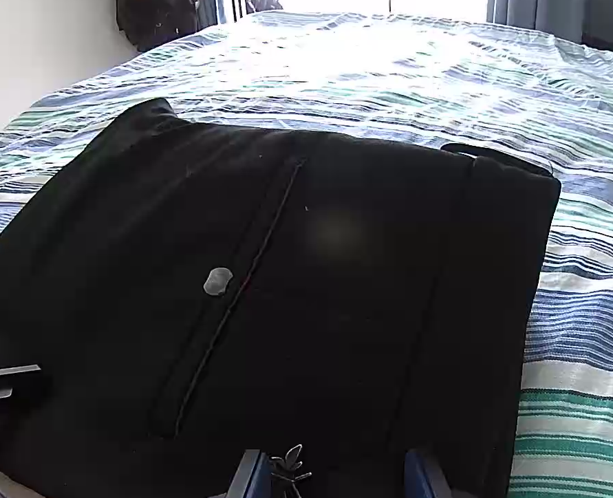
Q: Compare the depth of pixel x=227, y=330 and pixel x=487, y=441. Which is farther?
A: pixel x=227, y=330
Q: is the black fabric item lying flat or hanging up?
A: It's lying flat on the bed.
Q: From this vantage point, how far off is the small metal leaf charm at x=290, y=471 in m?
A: 0.110 metres
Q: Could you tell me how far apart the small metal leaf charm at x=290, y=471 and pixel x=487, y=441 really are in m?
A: 0.059 metres
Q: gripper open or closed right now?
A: The gripper is open, with a gap between its two fingers.
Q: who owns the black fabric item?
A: Can't tell from the photo.
